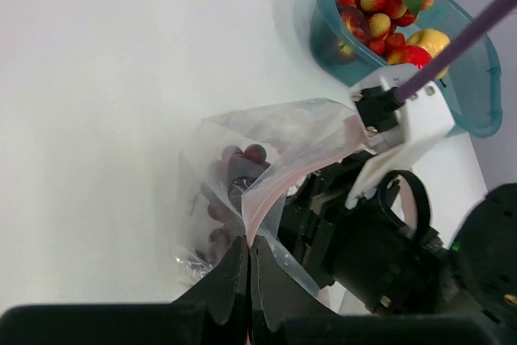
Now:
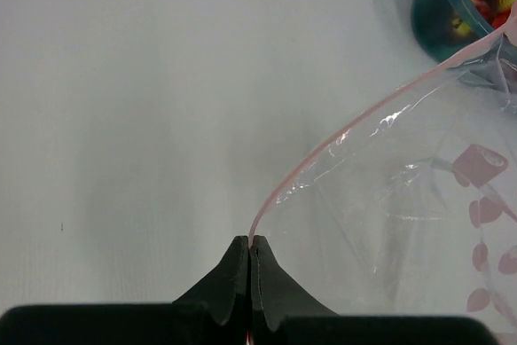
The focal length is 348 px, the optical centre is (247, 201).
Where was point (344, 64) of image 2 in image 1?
[253, 79]
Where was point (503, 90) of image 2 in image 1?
hidden
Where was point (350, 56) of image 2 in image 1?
[259, 72]
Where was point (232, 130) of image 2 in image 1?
[156, 132]
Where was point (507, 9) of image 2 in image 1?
[379, 35]
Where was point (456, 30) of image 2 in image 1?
[342, 50]
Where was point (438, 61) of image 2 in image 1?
[335, 77]
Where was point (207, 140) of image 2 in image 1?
[133, 140]
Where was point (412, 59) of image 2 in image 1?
[313, 76]
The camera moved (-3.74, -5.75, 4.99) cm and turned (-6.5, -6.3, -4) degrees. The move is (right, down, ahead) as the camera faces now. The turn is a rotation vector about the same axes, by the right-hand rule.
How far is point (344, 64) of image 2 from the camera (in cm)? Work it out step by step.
In image 1: (253, 79)
Lens distortion: small
Corrected for the turn = (253, 79) rotated by (6.5, 6.3, 4) degrees = (303, 33)
Disparity in x = 303 - 344 = -41 px
Pixels from centre = 303 - 247 = 56 px
Depth = (focal length * move right - pixels from centre * move ahead) / disparity = (348 * (-3.74) - 56 * 4.99) / (-41) = (-1301.52 - 279.44) / (-41) = -1580.96 / (-41) = 38.6 cm
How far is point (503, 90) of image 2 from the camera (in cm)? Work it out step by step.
In image 1: hidden, so can't triangulate
Estimated depth ≈ 44.0 cm
